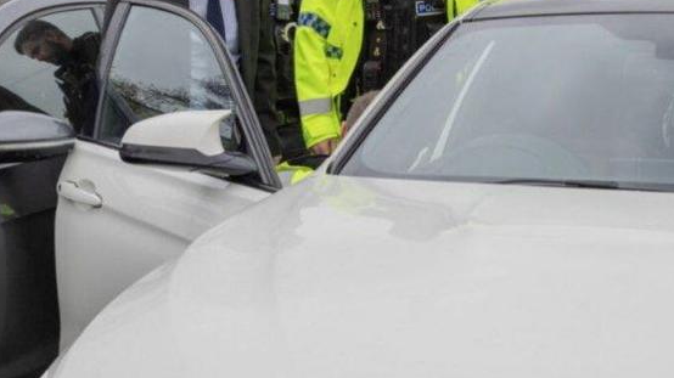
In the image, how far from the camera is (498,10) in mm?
3959

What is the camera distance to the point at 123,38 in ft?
14.9

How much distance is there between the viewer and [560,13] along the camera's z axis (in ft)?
12.4

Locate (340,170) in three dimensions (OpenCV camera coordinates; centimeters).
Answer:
(1, -4, 341)

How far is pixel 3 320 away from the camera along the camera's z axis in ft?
14.1

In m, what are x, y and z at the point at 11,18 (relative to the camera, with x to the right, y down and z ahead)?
(-1.08, -0.56, 4.77)

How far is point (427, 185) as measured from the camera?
3.17 m

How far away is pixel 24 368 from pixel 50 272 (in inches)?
13.2

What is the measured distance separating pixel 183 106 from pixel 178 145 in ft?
3.69

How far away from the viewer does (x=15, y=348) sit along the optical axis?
435 cm

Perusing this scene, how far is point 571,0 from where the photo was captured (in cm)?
387

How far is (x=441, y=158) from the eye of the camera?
3350 millimetres

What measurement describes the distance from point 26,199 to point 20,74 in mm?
504

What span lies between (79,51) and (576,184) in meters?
2.58

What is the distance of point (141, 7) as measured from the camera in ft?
15.2

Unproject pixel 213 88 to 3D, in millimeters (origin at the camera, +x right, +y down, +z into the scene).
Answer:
(-403, -330, 4673)
